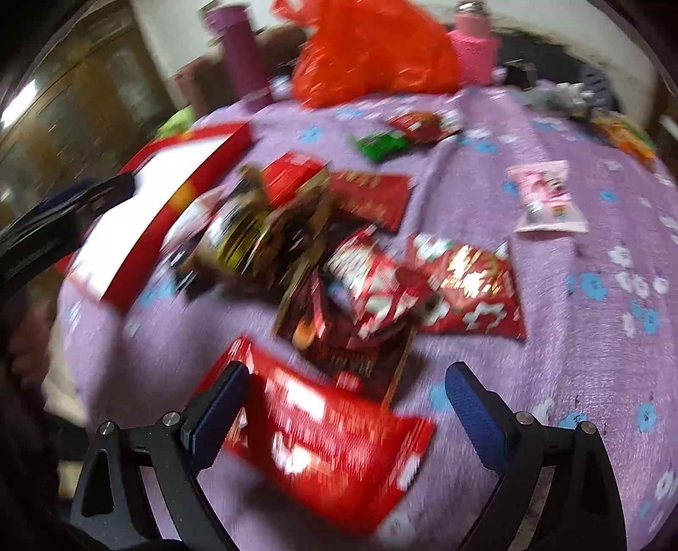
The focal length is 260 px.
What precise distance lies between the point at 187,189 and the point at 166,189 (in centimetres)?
9.9

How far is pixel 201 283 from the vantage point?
0.574ft

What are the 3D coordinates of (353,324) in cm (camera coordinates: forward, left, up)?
(12.5, -0.4, -1.5)

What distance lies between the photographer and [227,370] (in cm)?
9.8

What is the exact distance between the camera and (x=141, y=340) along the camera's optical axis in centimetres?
15.6

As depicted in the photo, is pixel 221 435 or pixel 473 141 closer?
pixel 221 435

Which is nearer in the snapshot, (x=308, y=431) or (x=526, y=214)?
(x=308, y=431)

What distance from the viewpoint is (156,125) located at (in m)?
2.009

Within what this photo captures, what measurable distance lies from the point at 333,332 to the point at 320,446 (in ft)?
0.174

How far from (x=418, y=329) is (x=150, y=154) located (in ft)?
1.669

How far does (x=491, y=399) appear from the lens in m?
0.077

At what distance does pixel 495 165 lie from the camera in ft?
0.623

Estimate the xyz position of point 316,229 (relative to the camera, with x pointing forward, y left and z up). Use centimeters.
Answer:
(15.4, 1.7, 3.7)

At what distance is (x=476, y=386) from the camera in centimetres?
8.6

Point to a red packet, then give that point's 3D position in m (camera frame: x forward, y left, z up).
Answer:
(321,441), at (0.096, 0.010, -0.062)

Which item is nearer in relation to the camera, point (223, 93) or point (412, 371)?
point (412, 371)

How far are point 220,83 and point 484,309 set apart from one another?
5.024 feet

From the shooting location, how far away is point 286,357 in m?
0.138
